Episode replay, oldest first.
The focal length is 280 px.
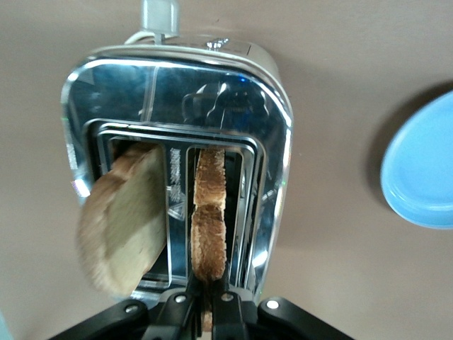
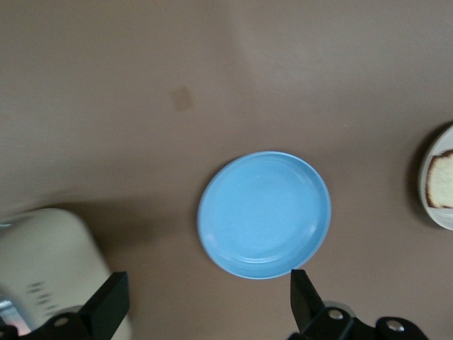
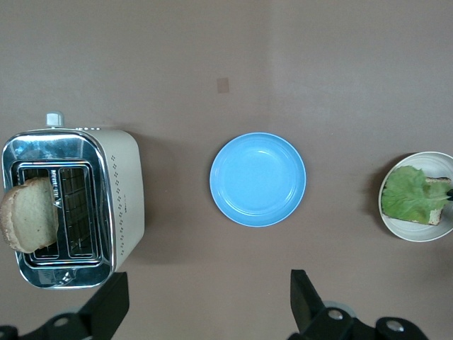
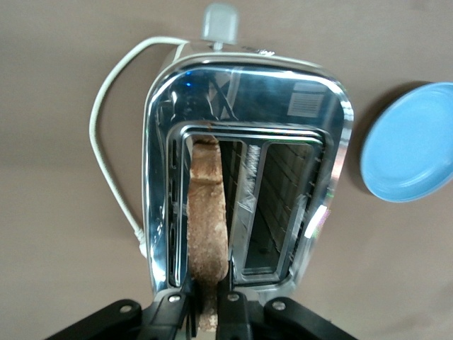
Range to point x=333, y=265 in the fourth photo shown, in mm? about 552 millimeters
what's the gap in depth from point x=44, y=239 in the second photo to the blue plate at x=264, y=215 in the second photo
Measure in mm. about 132 millimeters
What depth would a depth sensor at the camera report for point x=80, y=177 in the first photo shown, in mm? about 194 millimeters
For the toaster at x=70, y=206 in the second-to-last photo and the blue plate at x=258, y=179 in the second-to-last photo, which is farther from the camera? the blue plate
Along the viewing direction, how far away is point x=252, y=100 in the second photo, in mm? about 388 millimeters
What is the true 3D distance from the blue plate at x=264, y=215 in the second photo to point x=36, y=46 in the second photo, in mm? about 374 millimeters
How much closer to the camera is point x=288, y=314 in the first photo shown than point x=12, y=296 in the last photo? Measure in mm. 346 millimeters
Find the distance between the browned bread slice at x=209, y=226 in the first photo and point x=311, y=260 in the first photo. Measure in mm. about 385 millimeters
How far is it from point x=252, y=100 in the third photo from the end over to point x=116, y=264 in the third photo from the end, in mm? about 311 millimeters
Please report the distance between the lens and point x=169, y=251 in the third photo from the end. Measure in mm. about 413 millimeters
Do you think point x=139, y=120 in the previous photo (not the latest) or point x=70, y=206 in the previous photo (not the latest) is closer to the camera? point x=70, y=206 in the previous photo (not the latest)
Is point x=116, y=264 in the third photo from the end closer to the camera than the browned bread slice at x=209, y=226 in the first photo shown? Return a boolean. false
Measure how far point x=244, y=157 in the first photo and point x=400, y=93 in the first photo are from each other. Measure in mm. about 254 millimeters
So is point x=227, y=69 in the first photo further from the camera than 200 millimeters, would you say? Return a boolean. false
